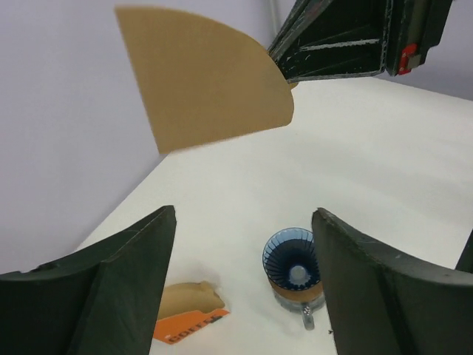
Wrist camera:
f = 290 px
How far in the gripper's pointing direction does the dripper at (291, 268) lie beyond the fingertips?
0.117 m
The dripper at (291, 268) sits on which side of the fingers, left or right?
Right
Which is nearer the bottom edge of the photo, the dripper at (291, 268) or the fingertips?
The dripper at (291, 268)
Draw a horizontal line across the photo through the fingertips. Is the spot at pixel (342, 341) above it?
No
